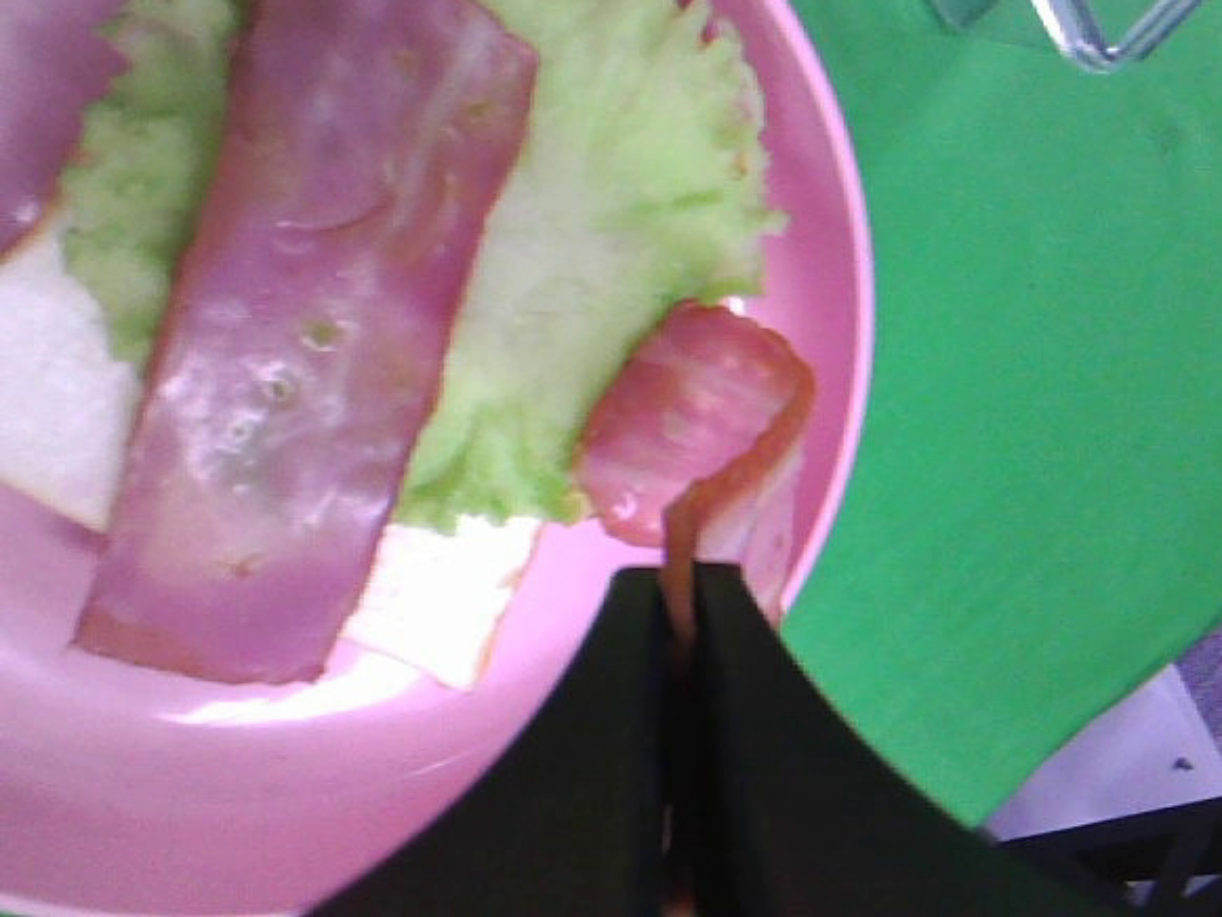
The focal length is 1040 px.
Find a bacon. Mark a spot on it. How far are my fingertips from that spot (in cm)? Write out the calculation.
Where the fingertips would meet: at (668, 638), depth ≈ 12.1 cm
Bacon: at (381, 91), depth ≈ 16.3 cm
Ahead = object depth − fingertip depth = 16.3 − 12.1 = 4.2 cm
Right of the fingertips ≈ -4.5 cm
Down from the fingertips ≈ -7.5 cm
Distance = √(ahead² + right² + down²) = √(4.2² + (-4.5)² + (-7.5)²) = 9.7 cm
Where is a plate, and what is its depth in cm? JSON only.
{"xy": [156, 791], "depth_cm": 19.6}
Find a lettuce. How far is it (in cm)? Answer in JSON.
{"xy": [634, 211], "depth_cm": 19.0}
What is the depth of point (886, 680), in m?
0.281
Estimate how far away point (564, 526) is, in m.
0.219
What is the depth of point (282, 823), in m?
0.205
